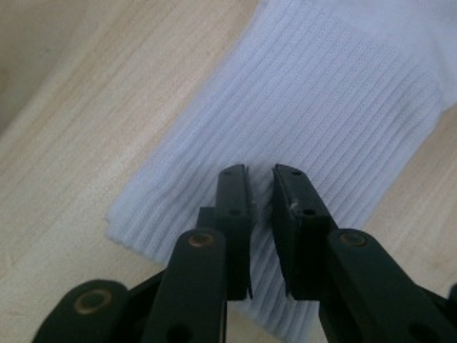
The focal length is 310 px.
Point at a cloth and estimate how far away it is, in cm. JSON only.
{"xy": [323, 99], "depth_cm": 10.5}
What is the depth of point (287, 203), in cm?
7.2
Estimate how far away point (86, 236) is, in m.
0.11
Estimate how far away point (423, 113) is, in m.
0.11
